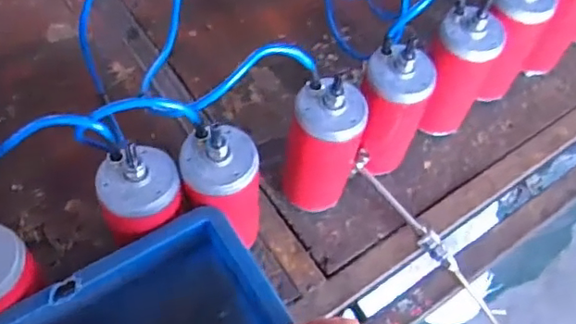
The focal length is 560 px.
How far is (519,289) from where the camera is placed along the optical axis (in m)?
1.494

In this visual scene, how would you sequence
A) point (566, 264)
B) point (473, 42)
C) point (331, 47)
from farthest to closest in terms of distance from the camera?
point (566, 264) > point (331, 47) > point (473, 42)

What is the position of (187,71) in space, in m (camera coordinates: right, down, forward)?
(-0.140, -0.125, 0.783)

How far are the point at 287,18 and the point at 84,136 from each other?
16.79 inches

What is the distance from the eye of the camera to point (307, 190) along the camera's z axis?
662 millimetres

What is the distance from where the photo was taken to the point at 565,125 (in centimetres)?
78.5

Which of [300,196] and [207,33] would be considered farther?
[207,33]

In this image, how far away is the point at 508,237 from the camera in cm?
71.2

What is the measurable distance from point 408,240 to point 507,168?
0.585 ft

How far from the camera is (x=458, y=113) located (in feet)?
2.471

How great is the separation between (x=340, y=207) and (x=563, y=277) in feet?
3.437

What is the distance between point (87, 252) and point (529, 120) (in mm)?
610

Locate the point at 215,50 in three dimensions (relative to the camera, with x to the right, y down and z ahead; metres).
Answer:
(-0.105, -0.161, 0.813)

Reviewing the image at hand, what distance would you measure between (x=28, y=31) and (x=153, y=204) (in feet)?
1.424

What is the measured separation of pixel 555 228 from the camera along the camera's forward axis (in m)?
1.549

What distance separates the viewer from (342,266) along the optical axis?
2.190ft

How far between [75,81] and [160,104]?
0.336 meters

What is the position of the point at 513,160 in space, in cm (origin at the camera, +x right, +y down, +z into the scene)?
(30.0, -0.2, 75.0)

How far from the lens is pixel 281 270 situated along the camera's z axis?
66.1cm

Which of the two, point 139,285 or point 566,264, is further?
point 566,264

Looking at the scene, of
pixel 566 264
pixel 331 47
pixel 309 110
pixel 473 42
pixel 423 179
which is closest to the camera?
pixel 309 110

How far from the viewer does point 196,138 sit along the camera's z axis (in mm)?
533
